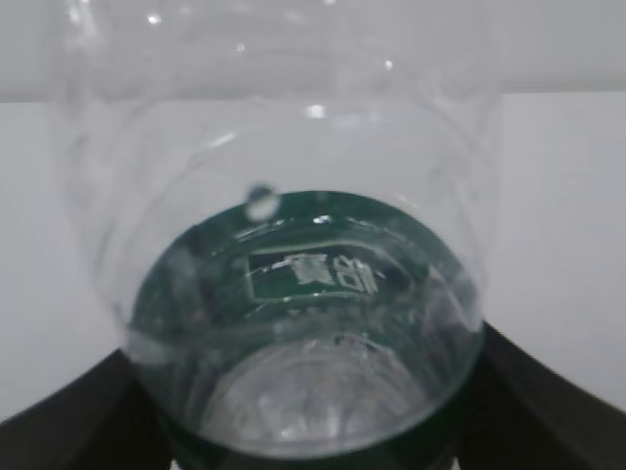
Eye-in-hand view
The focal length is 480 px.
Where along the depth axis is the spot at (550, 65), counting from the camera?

33.9 cm

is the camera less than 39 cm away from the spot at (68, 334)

yes

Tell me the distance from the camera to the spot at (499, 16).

32.6 cm

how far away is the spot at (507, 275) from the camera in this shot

19.3 cm

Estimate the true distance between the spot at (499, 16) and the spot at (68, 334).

31.7 cm

